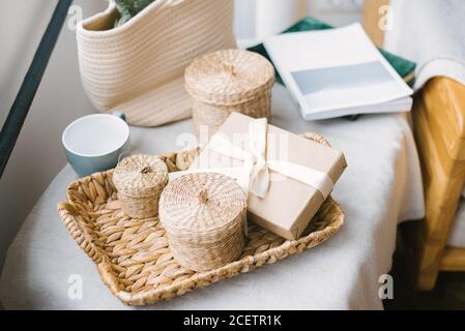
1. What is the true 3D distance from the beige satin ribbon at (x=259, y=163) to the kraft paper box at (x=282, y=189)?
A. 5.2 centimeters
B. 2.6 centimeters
A.
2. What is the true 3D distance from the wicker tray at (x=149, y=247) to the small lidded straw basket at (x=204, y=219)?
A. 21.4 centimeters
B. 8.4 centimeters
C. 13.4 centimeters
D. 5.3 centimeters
C.
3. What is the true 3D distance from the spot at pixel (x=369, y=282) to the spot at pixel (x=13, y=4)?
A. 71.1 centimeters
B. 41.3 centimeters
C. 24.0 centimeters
A.
